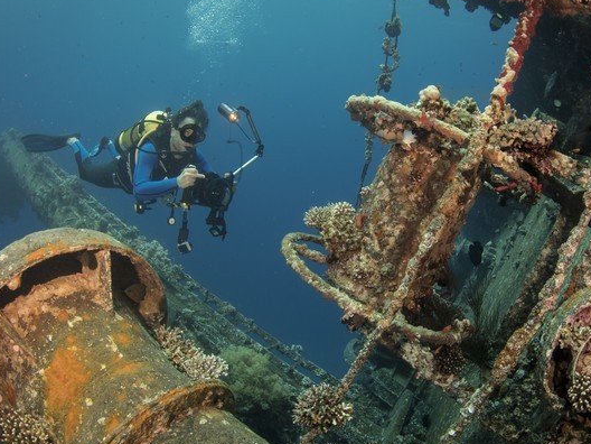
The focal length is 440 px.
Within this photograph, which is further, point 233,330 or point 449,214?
point 233,330

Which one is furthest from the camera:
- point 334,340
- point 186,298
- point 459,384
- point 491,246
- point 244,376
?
point 334,340

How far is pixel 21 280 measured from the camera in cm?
426

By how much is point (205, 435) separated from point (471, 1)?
822cm

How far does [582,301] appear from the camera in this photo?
2.24m

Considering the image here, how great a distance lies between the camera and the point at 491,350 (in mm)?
3530

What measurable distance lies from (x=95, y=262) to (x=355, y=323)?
8.94ft

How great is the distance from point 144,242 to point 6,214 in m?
13.5

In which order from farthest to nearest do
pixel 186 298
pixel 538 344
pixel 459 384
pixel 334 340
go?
pixel 334 340
pixel 186 298
pixel 459 384
pixel 538 344

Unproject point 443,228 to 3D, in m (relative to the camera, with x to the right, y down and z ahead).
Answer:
(1.04, 0.04, 2.99)

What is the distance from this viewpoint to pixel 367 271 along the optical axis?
11.7ft

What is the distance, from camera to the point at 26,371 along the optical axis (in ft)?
13.2

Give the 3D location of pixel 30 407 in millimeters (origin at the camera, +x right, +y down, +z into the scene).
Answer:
(-2302, 1620, 3900)

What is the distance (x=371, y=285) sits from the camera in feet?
11.6

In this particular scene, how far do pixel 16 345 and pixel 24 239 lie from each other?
3.23ft

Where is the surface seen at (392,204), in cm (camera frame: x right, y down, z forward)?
(79, -14, 354)

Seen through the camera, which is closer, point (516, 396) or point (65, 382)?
point (516, 396)

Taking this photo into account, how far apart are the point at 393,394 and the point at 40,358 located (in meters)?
5.46

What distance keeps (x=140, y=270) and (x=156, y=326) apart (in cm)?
71

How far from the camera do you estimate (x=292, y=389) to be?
7449 mm

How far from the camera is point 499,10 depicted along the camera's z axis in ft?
25.4

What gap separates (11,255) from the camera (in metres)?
4.05

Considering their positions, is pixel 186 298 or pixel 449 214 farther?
pixel 186 298
